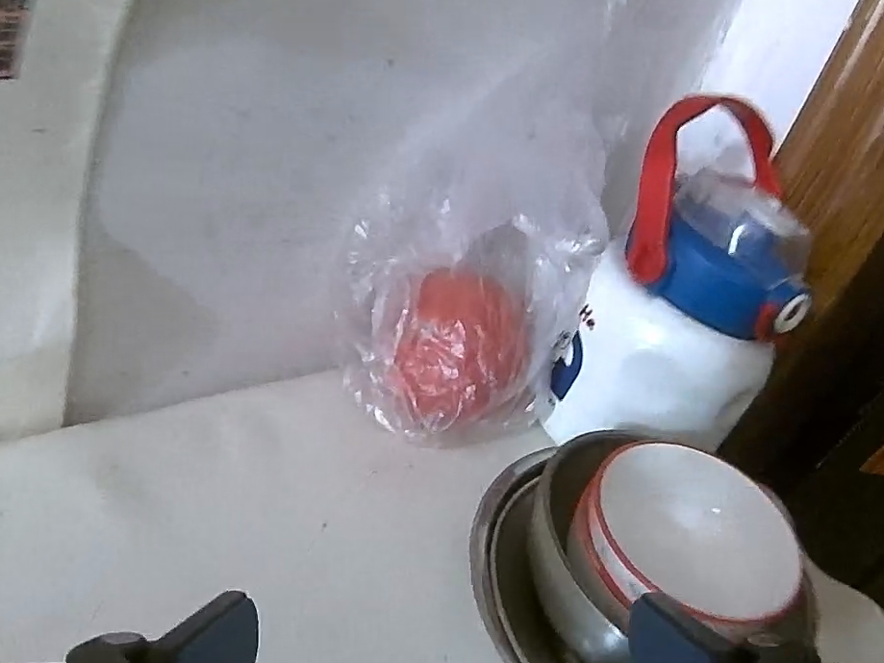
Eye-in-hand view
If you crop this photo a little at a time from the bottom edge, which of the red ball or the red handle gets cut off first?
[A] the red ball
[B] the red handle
[A]

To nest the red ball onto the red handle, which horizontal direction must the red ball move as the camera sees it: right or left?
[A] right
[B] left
[A]

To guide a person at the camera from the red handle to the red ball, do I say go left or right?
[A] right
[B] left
[B]

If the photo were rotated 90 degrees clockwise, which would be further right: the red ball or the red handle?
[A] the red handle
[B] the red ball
[A]

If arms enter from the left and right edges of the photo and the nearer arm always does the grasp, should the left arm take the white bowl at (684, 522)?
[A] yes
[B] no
[B]

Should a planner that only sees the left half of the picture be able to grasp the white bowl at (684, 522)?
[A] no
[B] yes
[A]

